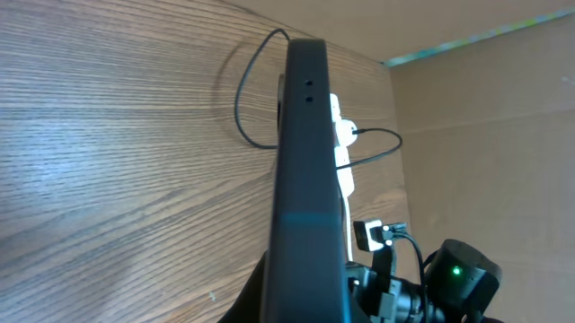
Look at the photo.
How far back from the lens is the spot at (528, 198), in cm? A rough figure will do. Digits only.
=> 74
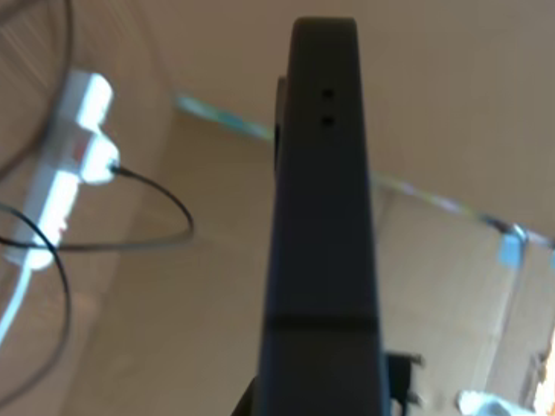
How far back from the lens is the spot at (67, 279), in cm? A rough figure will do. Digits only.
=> 68
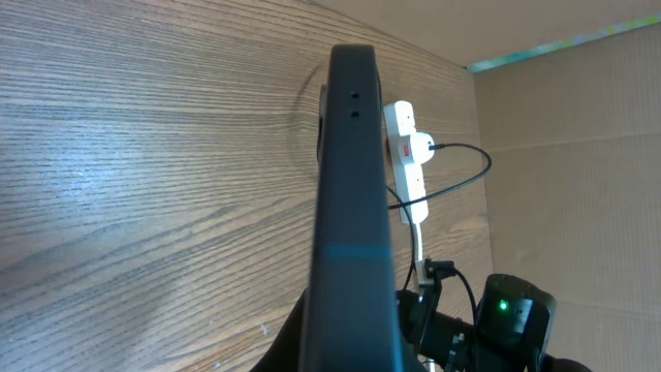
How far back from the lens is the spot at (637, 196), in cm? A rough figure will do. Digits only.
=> 70
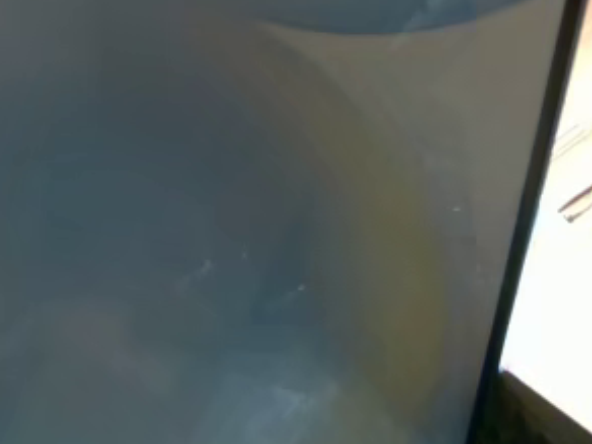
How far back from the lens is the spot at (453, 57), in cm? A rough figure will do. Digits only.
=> 7
